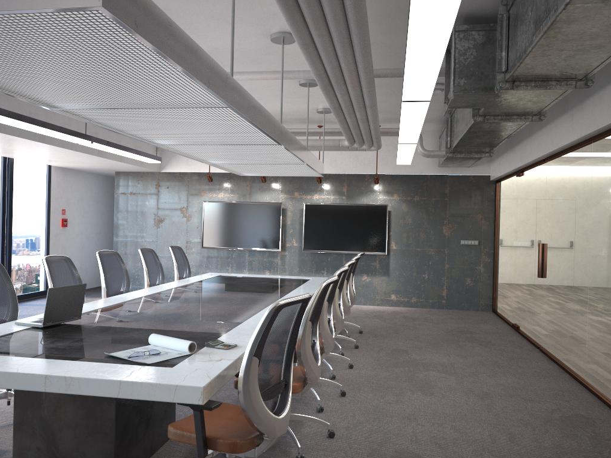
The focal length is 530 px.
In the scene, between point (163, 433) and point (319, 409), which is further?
point (319, 409)

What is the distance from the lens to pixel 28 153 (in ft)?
27.5

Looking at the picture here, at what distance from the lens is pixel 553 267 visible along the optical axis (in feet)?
20.8

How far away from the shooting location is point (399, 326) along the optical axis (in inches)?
323

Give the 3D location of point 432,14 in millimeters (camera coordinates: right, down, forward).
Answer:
(558, -942, 2334)

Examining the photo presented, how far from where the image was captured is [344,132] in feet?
24.0

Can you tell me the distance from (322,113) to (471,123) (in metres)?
3.07

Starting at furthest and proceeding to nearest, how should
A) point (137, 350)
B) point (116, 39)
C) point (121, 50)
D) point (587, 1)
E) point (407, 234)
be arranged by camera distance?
1. point (407, 234)
2. point (137, 350)
3. point (587, 1)
4. point (121, 50)
5. point (116, 39)

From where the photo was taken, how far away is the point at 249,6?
4.51 meters

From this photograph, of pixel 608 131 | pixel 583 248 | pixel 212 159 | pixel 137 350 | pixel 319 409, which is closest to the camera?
pixel 137 350

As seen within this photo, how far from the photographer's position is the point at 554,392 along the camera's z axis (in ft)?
16.4

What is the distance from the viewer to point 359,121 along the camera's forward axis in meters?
6.53

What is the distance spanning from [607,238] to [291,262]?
21.2 ft

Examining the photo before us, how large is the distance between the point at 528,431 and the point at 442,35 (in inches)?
119

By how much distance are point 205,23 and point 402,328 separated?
17.0ft

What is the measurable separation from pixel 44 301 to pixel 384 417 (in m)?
7.80

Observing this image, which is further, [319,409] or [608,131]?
[608,131]

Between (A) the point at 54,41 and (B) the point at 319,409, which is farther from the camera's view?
(B) the point at 319,409

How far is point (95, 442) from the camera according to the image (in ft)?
9.70

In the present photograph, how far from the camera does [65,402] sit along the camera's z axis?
9.80 ft

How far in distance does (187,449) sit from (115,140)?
679cm

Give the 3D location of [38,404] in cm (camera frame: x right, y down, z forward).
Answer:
(-151, 100, 301)

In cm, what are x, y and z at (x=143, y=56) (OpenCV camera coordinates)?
(-79, -84, 259)
